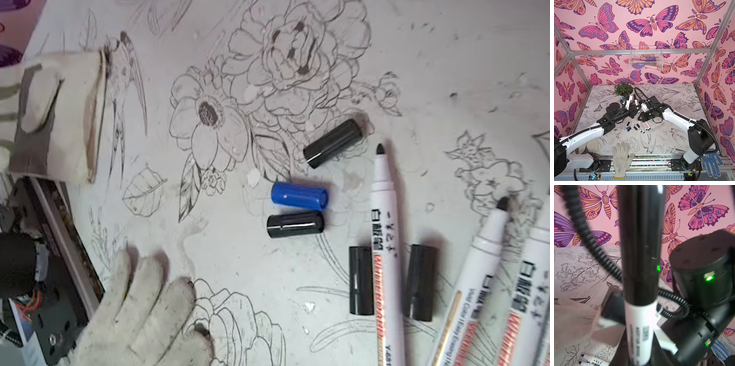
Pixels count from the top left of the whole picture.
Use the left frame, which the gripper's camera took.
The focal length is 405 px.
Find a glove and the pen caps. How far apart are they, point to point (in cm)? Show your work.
Glove: at (132, 364), depth ≈ 33.1 cm
Pen caps: at (300, 195), depth ≈ 24.5 cm
Gap in the image plane ≈ 18.3 cm
Depth gap = 33.1 − 24.5 = 8.6 cm
Total distance = √(gap in the image plane² + depth gap²) = √(18.3² + 8.6²) = 20.2 cm
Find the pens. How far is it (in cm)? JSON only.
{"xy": [520, 340], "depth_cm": 17.4}
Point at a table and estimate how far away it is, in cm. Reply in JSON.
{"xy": [465, 47], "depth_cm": 20.7}
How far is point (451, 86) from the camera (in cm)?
21.0
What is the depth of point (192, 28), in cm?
33.4
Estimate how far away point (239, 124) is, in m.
0.29
